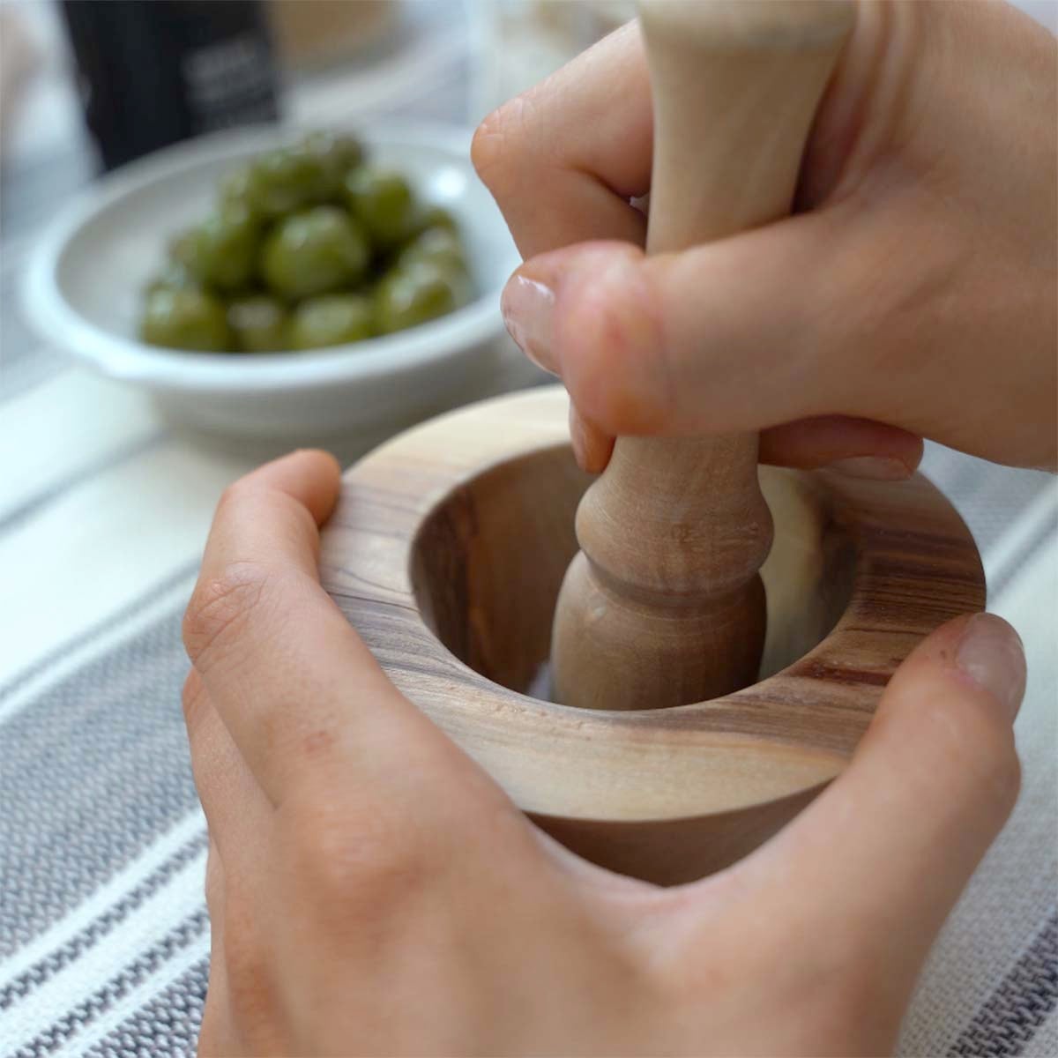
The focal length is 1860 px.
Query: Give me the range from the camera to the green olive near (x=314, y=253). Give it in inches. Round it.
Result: 20
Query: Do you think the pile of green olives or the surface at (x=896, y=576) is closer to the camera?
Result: surface at (x=896, y=576)
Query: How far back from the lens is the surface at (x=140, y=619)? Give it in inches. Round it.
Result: 17
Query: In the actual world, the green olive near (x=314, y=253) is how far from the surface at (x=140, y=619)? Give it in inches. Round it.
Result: 5
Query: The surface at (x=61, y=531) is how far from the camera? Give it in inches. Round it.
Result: 18
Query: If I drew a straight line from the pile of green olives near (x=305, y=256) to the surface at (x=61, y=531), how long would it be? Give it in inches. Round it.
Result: 4
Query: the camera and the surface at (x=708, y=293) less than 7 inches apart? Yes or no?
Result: no
